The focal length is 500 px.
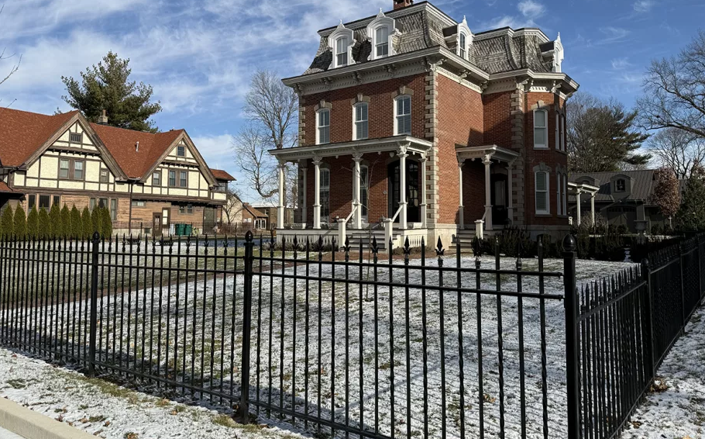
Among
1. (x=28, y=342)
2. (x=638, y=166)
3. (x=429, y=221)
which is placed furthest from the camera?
(x=638, y=166)

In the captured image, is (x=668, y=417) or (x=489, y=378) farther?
(x=489, y=378)

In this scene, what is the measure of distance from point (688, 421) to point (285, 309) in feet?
19.2

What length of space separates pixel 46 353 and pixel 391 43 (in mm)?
20298

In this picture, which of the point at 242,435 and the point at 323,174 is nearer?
the point at 242,435

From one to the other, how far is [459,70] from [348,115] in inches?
219

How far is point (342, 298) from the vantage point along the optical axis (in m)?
9.58

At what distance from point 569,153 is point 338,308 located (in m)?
58.5

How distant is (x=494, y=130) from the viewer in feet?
82.1

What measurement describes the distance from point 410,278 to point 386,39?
1505cm

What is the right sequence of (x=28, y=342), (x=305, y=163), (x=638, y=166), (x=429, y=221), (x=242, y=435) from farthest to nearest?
(x=638, y=166)
(x=305, y=163)
(x=429, y=221)
(x=28, y=342)
(x=242, y=435)

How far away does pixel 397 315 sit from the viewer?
25.0 ft

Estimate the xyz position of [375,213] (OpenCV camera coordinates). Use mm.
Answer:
(1071, -269, 23279)

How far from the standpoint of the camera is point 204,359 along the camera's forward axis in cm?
638

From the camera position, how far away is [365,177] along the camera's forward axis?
77.4ft

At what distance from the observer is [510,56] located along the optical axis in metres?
24.7

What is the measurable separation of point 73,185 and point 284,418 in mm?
39309

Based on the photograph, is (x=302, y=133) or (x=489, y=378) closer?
(x=489, y=378)

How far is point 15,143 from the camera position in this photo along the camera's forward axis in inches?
1407

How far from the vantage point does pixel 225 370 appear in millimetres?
5837

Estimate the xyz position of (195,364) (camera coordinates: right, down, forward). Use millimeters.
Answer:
(-1938, 1795, 6061)

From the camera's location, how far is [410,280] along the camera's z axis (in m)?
12.4

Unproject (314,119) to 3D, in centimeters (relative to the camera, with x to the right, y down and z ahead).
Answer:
(-193, -510, 2548)
